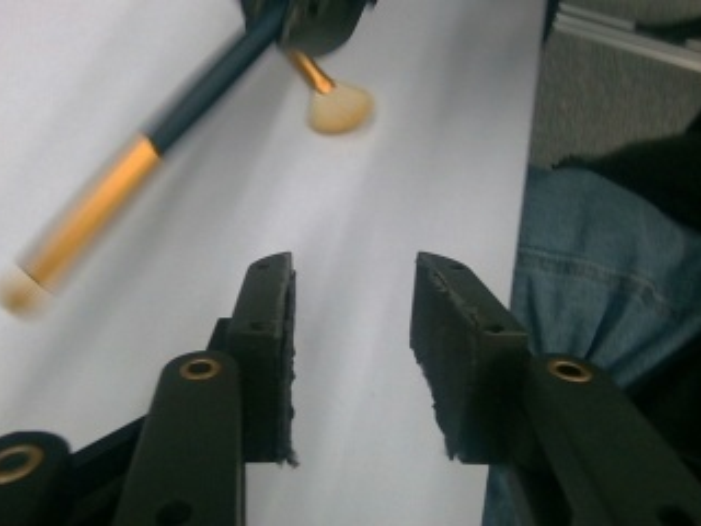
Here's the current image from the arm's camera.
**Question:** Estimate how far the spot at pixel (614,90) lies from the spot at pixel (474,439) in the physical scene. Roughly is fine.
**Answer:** Taking depth into account, the spot at pixel (474,439) and the spot at pixel (614,90) are 130 cm apart.

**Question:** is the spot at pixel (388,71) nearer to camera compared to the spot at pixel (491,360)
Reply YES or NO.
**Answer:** NO

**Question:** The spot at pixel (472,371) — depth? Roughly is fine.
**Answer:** The spot at pixel (472,371) is at a depth of 8 cm.

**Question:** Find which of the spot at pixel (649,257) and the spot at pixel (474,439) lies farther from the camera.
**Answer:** Of the spot at pixel (649,257) and the spot at pixel (474,439), the one sitting further away is the spot at pixel (649,257).

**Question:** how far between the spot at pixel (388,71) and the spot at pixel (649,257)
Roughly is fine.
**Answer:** The spot at pixel (649,257) lies at a distance from the spot at pixel (388,71) of about 17 cm.

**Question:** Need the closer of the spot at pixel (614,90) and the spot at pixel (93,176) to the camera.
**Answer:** Of the spot at pixel (614,90) and the spot at pixel (93,176), the shallower in depth is the spot at pixel (93,176).

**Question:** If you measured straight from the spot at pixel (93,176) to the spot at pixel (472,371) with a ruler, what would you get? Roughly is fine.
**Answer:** The actual distance between the spot at pixel (93,176) and the spot at pixel (472,371) is close to 18 cm.

